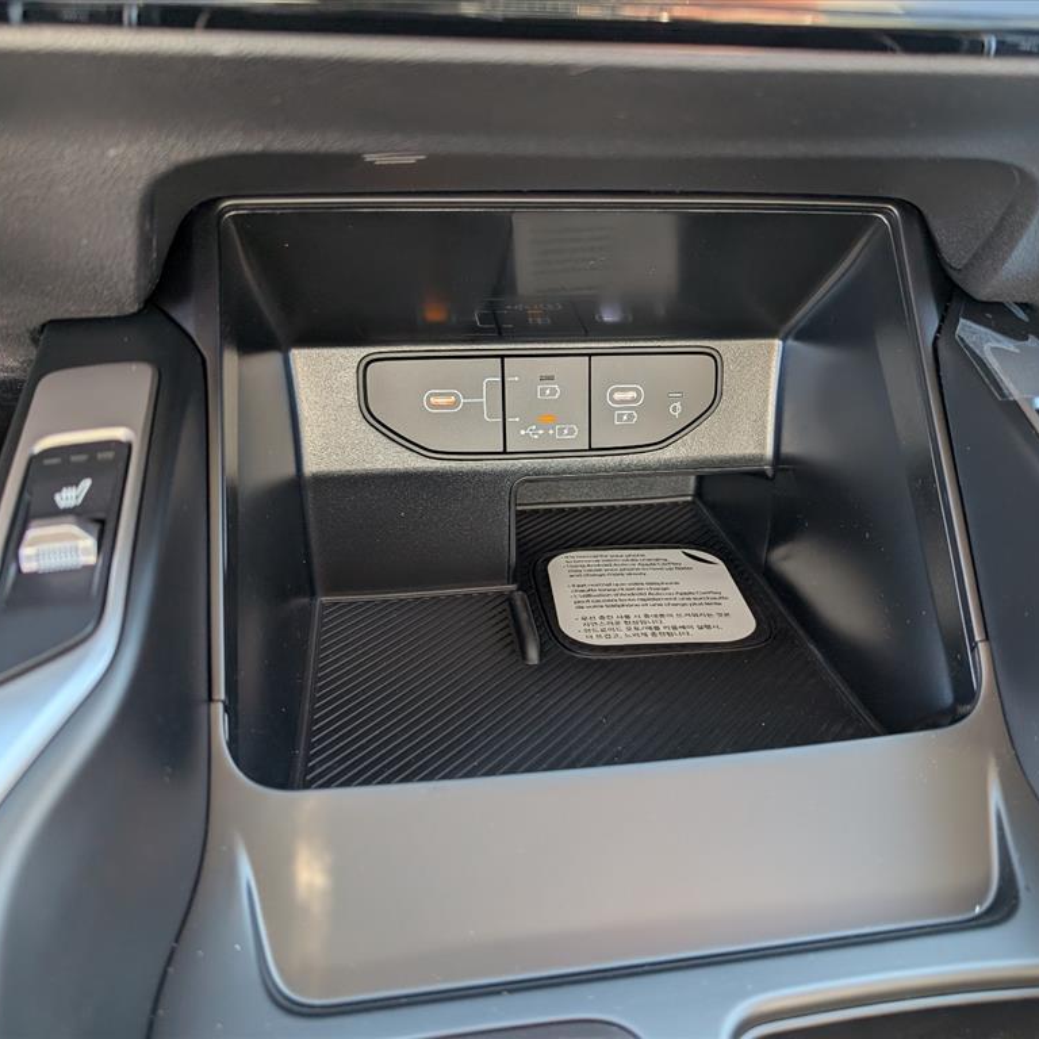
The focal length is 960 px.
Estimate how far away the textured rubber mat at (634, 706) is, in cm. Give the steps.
Edge pixels: (300, 779), (874, 727)
True size: about 21.7 cm
Size in the image = sqrt((874 - 300)^2 + (779 - 727)^2) = 576 px
Depth = focal length * true size / size in the image = 960 * 21.7 / 576 = 36.2 cm
